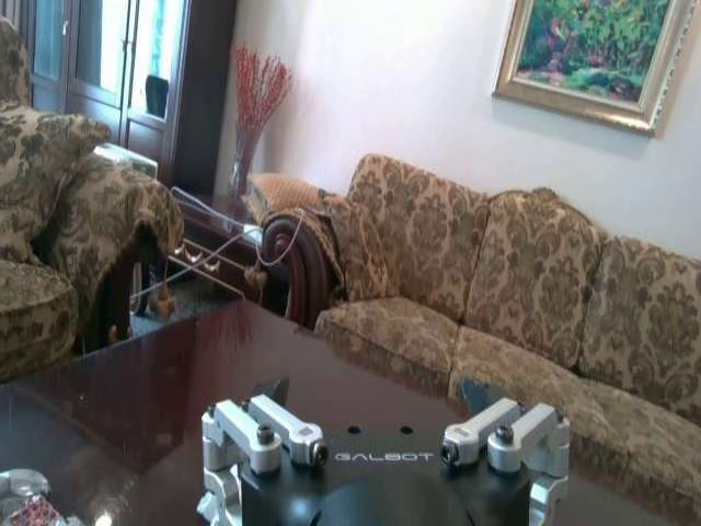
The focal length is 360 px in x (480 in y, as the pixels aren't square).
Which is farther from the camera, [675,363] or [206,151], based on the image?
[206,151]

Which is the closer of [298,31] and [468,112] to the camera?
[468,112]

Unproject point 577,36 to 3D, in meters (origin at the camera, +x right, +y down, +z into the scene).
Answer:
(1.153, -0.894, 1.824)

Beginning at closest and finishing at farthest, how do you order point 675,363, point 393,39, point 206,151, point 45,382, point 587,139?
point 45,382 < point 675,363 < point 587,139 < point 393,39 < point 206,151

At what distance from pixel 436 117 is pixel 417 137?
13.4cm

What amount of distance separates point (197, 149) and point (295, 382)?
204.3cm

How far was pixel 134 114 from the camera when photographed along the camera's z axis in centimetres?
230.2

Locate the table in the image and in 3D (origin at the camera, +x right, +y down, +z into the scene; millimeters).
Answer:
[164, 385], at (-328, 152, 611)

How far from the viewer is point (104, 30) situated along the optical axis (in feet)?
7.816

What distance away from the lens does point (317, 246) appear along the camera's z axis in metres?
1.425

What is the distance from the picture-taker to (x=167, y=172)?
2.224 m

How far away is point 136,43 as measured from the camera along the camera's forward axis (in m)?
2.285

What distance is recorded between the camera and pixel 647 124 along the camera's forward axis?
1751 millimetres

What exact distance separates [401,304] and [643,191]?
1324 mm

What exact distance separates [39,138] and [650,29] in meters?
2.516

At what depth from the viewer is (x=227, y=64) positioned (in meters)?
2.463

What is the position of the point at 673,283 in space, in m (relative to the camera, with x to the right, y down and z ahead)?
(1.374, 0.050, 1.523)

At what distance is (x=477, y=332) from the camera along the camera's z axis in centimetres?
165.6
